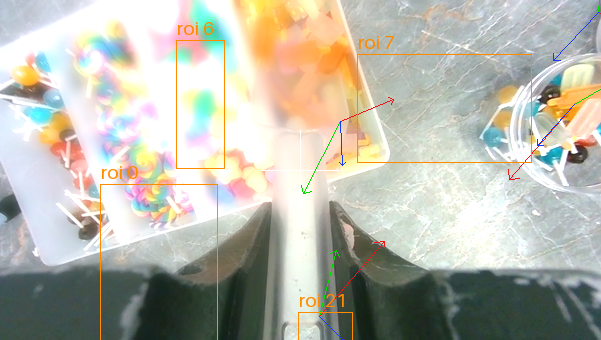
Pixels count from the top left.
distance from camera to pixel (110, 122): 9.7 inches
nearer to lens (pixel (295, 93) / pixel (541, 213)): pixel (295, 93)
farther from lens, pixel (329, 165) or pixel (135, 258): pixel (135, 258)
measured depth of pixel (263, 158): 9.5 inches
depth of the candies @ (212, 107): 9.0 inches
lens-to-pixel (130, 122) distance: 9.3 inches
